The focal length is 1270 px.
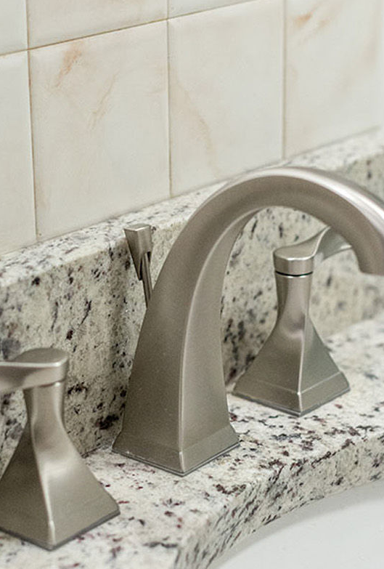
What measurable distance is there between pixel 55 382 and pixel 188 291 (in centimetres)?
13

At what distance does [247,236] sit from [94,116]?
0.17 metres

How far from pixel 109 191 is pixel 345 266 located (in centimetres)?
27

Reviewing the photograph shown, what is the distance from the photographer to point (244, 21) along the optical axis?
1.01m

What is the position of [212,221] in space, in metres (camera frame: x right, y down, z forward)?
(0.01, -0.04, 0.85)

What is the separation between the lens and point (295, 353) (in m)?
0.98

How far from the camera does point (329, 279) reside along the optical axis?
1102 millimetres

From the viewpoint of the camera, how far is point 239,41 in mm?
1009

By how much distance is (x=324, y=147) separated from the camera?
112 centimetres

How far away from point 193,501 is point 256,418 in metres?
0.14

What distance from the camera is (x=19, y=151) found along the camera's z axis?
0.86m

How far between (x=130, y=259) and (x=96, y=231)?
3 cm

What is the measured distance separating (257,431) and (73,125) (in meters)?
0.26

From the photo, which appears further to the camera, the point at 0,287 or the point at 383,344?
the point at 383,344

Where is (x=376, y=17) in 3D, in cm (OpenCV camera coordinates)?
(17, -24, 115)

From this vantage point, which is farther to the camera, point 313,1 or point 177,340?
point 313,1

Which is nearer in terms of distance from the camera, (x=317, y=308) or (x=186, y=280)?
(x=186, y=280)

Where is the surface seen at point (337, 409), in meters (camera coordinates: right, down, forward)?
(0.11, 0.10, 0.98)

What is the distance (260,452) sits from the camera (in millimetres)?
910

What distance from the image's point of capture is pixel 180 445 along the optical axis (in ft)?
2.91

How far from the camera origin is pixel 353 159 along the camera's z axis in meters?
1.09
